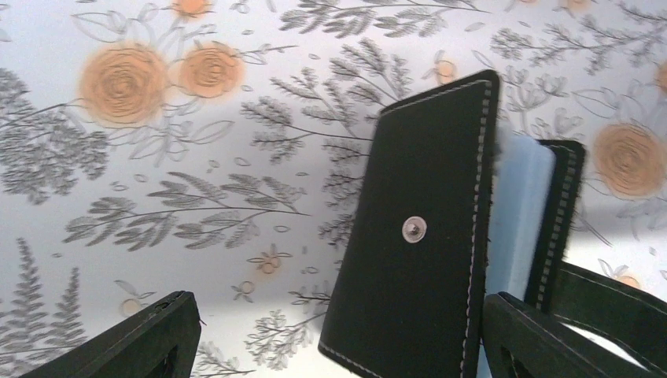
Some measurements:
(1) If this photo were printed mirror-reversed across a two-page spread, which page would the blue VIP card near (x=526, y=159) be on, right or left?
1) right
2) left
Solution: 2) left
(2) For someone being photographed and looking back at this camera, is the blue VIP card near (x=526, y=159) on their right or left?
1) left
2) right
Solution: 1) left
